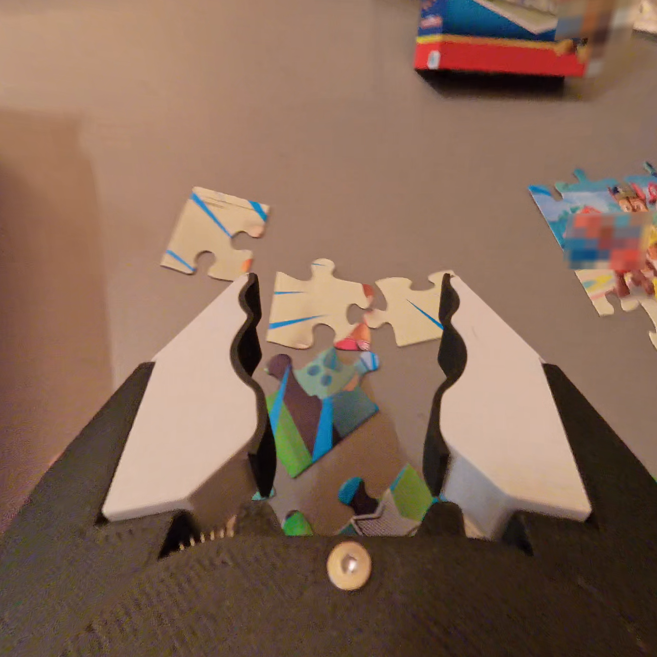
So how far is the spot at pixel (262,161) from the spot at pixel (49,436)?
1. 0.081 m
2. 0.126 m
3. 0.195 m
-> 3
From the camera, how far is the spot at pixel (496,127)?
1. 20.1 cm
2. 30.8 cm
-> 2
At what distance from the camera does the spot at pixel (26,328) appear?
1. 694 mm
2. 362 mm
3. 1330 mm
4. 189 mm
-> 4
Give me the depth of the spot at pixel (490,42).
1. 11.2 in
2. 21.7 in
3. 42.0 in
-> 1
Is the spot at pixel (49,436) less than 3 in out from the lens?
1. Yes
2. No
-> 2
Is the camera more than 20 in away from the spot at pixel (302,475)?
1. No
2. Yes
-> 1
